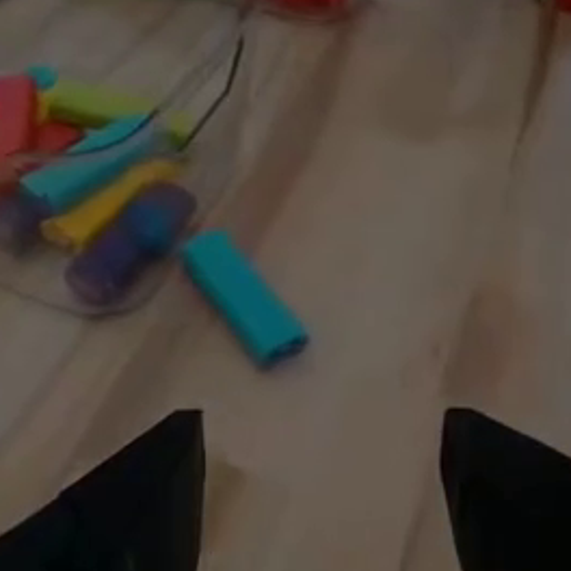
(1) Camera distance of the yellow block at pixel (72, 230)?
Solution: It's 34.1 centimetres away.
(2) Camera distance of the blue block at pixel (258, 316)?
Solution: It's 31.9 centimetres away.
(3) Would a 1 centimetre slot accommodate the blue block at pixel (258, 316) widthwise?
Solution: No.
